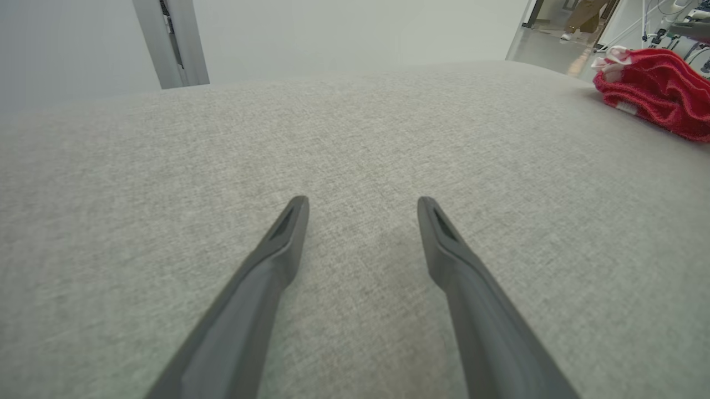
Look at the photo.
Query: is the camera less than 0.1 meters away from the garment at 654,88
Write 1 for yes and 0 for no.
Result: 0
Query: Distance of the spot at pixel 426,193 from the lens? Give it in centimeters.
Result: 13.0 centimeters
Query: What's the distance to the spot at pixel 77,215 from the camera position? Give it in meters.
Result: 0.100 meters
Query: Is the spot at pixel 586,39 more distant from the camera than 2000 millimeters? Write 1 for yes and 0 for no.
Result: 1
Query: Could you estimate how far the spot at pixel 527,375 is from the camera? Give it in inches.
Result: 2.0 inches
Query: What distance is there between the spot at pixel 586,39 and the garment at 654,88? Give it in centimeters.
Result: 413.3 centimeters
